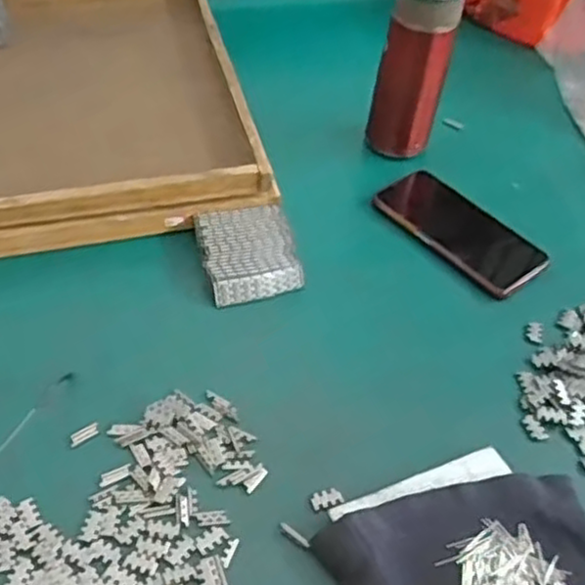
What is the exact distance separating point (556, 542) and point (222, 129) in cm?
47.3

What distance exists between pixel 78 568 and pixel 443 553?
0.779 ft

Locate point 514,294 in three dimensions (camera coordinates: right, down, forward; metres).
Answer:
(0.193, 0.005, 0.640)

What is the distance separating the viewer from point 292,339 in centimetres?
58.2

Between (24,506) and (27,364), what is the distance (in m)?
0.124

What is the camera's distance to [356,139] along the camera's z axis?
0.783 m

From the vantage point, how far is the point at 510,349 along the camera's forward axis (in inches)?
23.48

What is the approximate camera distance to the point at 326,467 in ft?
1.645

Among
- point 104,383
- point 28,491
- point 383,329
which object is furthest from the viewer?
point 383,329

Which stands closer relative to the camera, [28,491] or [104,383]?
[28,491]

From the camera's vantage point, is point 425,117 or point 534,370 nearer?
point 534,370

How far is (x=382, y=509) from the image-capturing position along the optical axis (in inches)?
18.25

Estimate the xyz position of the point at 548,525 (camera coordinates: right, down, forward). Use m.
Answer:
(0.169, 0.156, 0.467)

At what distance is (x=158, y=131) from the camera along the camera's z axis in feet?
2.346

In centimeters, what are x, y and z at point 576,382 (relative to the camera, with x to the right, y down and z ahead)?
(22.0, 7.2, 56.5)

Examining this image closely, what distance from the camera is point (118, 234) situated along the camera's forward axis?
0.629 metres

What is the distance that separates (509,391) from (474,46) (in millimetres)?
500

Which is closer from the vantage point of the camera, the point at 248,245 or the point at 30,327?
the point at 30,327

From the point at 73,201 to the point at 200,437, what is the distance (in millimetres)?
241

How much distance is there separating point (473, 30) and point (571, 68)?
141 millimetres

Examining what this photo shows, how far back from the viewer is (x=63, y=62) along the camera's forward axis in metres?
0.794

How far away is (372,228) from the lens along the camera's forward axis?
686 millimetres

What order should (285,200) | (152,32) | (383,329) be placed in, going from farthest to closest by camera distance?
(152,32) > (285,200) > (383,329)
